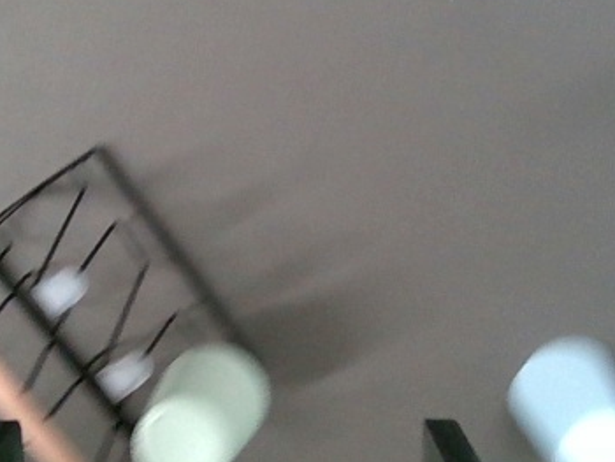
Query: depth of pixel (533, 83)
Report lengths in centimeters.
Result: 49 centimeters.
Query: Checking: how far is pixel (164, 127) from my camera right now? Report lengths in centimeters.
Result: 49 centimeters.
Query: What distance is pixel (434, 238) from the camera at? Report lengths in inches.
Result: 21 inches.
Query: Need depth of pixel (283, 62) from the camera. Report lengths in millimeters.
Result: 476 millimeters.
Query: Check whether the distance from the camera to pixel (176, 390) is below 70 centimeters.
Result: Yes.
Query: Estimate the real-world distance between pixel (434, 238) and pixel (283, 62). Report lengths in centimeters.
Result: 18 centimeters.
